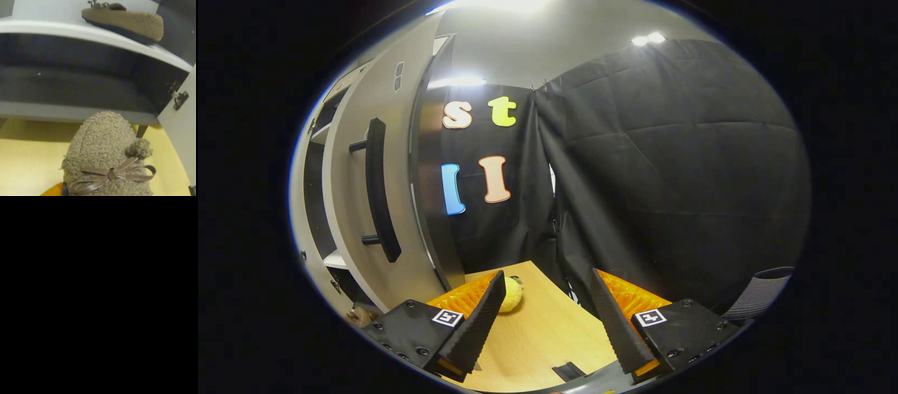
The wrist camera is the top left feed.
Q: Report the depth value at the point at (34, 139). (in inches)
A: 15.4 inches
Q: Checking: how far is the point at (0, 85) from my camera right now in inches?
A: 14.3 inches
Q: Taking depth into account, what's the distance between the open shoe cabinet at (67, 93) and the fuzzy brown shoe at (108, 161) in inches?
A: 13.0 inches
